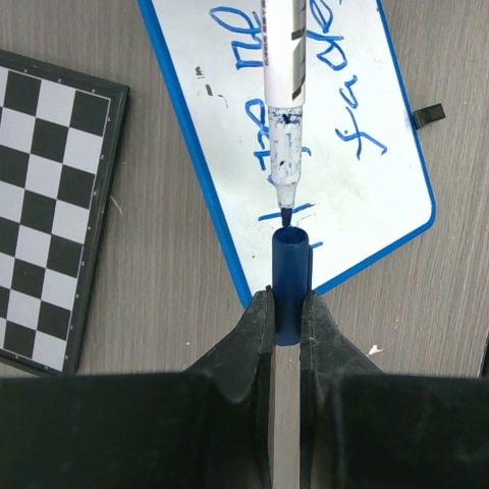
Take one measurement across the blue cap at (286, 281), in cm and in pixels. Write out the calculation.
True size: about 1.2 cm
Endpoints: (272, 281), (311, 281)
Size in the image = 311 - 272 = 39 px
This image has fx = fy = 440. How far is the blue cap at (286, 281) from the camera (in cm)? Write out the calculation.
Distance from the camera = focal length * true size / size in the image = 440 * 1.2 / 39 = 13.5 cm
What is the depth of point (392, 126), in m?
0.34
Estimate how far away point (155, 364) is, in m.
0.47
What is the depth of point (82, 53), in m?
0.42
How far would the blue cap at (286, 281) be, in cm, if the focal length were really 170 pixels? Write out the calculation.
Distance from the camera = focal length * true size / size in the image = 170 * 1.2 / 39 = 5.2 cm
